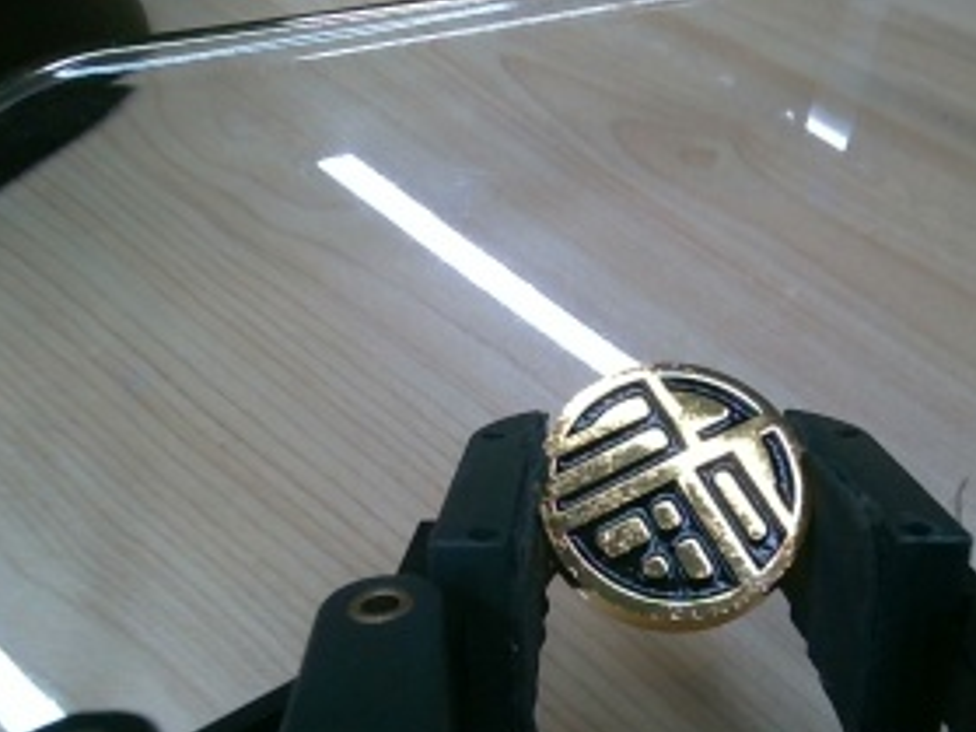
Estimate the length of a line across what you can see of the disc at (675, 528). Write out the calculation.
Actual size ≈ 3.2 cm
Opposite edges: (675, 366), (675, 625)
Apparent size = 625 - 366 = 259 px
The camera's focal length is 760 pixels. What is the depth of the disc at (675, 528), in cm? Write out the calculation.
Distance from the camera = focal length * actual size / apparent size = 760 * 3.2 / 259 = 9.4 cm
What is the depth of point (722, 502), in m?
0.087
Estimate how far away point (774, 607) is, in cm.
13.6
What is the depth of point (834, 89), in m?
0.195
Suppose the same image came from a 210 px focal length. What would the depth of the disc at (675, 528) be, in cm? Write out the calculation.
Distance from the camera = focal length * actual size / apparent size = 210 * 3.2 / 259 = 2.6 cm
